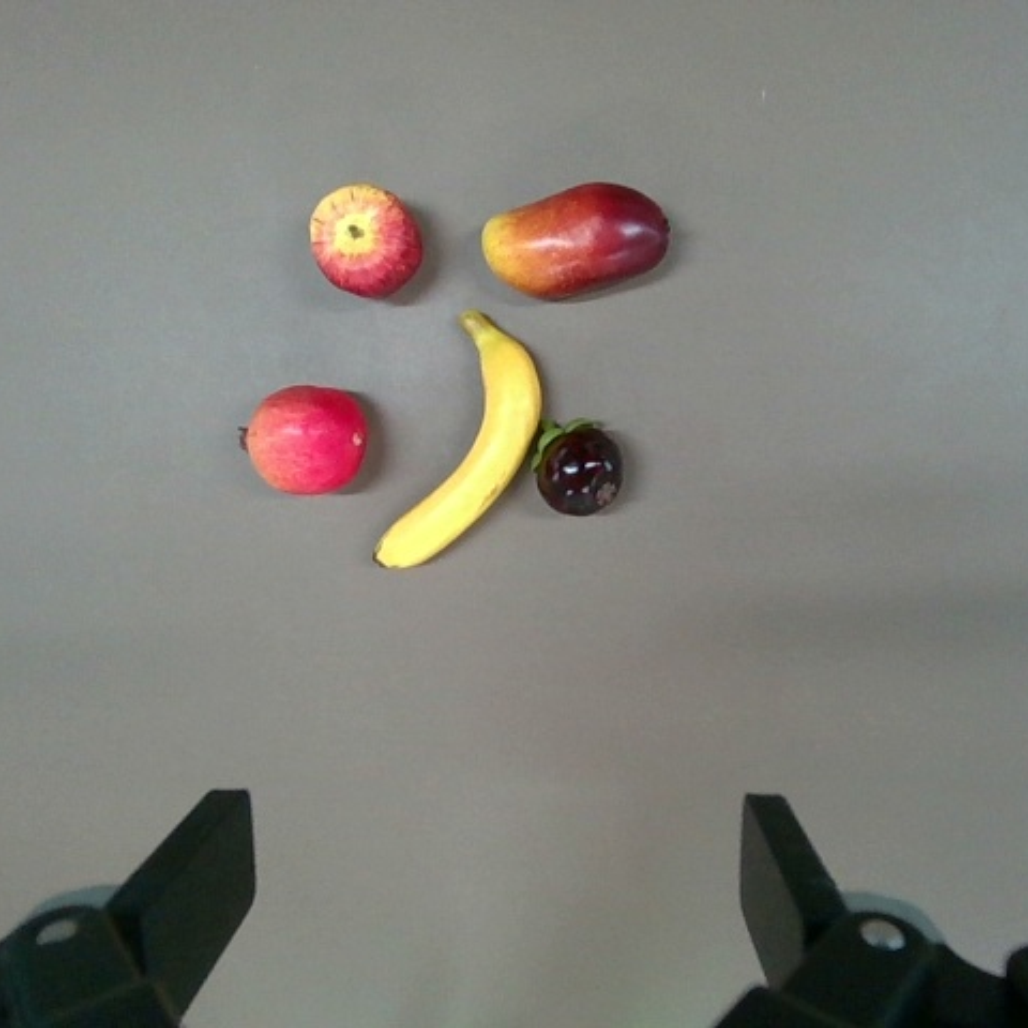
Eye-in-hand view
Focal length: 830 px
[request] If the red fruit at pixel column 307, row 433 is nudged a bit to the left in the camera view, does the horizontal gap between it and the banana at pixel column 495, row 455 shrink?
[reply] No
[request] If the banana at pixel column 495, row 455 were slid straight toward the red fruit at pixel column 307, row 433, would it move right or left across the image?
[reply] Left
[request] If a scanner read this picture from top to bottom, which of the banana at pixel column 495, row 455 or the apple at pixel column 363, row 230 would get scanned last?
[reply] The banana
[request] If the picture were flipped upside down, would the red fruit at pixel column 307, row 433 be below the apple at pixel column 363, row 230?
[reply] No
